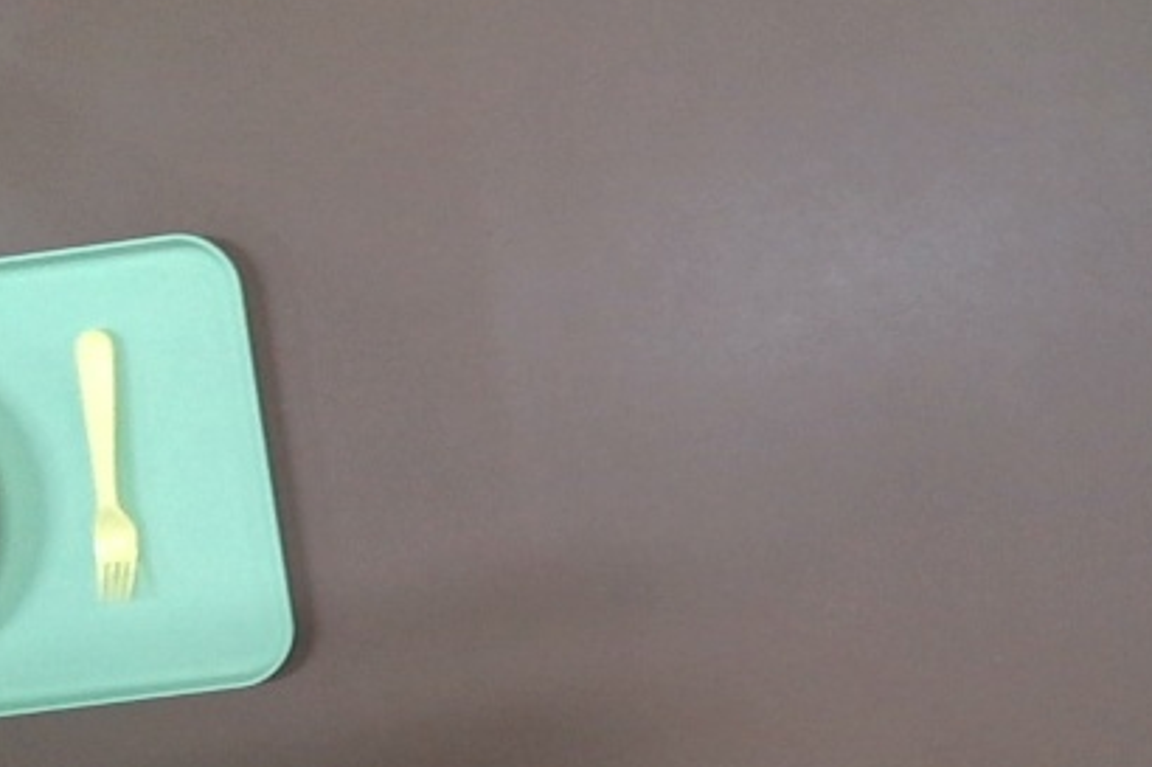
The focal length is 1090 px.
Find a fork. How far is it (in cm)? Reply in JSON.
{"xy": [102, 462], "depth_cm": 63.5}
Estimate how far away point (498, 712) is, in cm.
65.0
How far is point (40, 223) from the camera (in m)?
0.627
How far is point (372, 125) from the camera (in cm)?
62.2
